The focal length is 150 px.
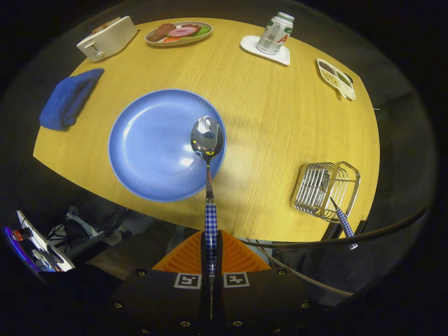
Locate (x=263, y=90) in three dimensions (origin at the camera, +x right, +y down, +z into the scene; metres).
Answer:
(0.085, -0.186, 0.274)

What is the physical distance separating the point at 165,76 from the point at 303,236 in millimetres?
502

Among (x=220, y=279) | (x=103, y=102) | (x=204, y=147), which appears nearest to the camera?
(x=220, y=279)

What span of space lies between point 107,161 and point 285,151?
0.351m

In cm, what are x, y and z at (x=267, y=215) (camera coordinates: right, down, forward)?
(8.4, 10.3, 27.0)

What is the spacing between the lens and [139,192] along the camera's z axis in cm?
22.1

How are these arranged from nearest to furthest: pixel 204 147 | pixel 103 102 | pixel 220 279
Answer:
pixel 220 279 < pixel 204 147 < pixel 103 102

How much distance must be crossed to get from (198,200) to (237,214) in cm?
7.5

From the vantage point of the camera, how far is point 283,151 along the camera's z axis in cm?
27.4

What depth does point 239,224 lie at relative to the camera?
0.264 meters

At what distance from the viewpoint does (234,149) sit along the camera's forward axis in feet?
0.872

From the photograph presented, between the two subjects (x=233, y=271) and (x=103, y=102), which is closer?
(x=233, y=271)

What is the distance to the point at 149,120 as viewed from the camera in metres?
0.241

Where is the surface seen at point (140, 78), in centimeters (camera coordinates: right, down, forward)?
(-18.1, -23.7, 25.0)

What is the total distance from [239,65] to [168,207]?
375mm

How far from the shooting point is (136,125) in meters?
0.237

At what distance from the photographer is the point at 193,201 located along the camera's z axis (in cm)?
25.6

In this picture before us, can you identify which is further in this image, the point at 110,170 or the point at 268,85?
the point at 268,85

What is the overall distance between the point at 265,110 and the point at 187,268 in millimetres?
301

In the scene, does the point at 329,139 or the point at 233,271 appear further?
the point at 329,139

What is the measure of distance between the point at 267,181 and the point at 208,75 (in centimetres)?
27.4

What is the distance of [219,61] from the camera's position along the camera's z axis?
0.879 ft

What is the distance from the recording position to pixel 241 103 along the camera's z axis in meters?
0.269
